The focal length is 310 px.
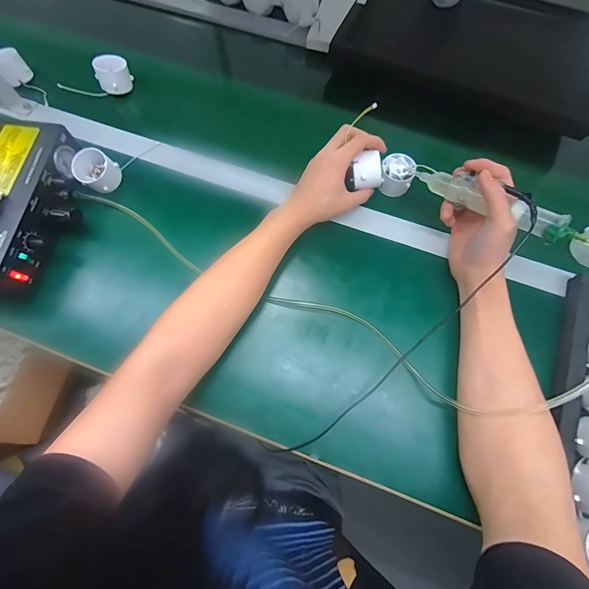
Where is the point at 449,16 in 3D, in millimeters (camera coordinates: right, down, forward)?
(280, -501, 554)

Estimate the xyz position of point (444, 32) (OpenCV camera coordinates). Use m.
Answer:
(0.270, -0.472, 0.553)

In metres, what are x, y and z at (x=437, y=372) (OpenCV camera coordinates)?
(0.172, 0.093, 0.370)

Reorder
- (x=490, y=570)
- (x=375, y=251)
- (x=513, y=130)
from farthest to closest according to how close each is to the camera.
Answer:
1. (x=513, y=130)
2. (x=375, y=251)
3. (x=490, y=570)

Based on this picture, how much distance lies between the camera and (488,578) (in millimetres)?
237

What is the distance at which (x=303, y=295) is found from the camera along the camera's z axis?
41.1cm

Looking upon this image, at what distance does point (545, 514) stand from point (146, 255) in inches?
22.73

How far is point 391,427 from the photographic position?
0.361 m

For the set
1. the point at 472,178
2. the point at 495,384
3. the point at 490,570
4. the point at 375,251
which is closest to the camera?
the point at 490,570

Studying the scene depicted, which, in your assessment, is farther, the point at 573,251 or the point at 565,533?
the point at 573,251

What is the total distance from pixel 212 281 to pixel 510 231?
1.094 ft

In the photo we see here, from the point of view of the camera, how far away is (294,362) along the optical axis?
0.394 m

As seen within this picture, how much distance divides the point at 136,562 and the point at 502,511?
0.429m

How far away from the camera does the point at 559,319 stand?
39.4cm

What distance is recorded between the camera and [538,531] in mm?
263

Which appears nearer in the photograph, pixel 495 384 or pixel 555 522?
pixel 555 522

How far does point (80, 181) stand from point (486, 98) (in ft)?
2.210

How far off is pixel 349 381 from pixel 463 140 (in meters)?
0.510

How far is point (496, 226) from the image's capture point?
13.18 inches

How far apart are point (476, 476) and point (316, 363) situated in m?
0.201

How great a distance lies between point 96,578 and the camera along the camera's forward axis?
365 millimetres

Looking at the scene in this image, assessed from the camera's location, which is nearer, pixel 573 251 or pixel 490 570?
pixel 490 570

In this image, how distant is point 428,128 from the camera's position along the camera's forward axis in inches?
23.48
